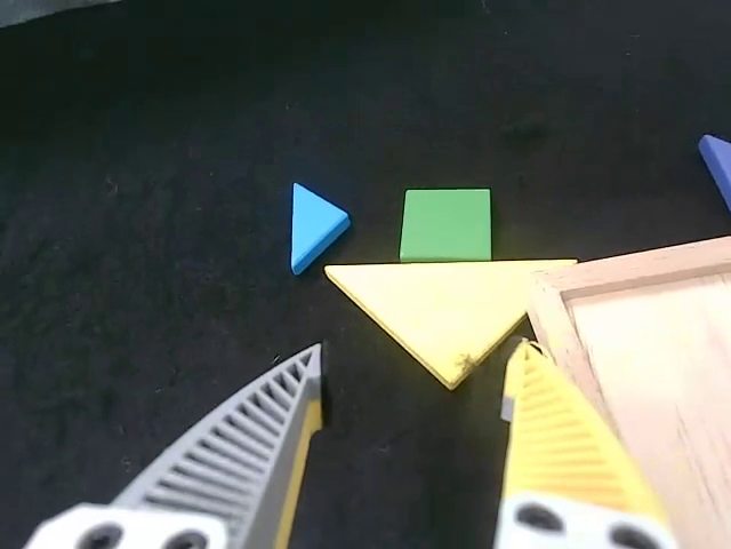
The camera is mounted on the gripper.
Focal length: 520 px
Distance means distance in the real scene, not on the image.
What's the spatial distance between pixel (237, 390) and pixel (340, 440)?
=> Around 4.4 cm
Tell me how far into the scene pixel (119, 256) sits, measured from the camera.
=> Around 23.6 cm
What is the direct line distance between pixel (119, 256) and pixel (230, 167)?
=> Around 6.5 cm
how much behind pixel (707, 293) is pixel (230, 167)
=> Around 7.4 cm
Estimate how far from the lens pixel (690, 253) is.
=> Around 18.1 cm
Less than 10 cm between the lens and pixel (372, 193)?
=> Nope
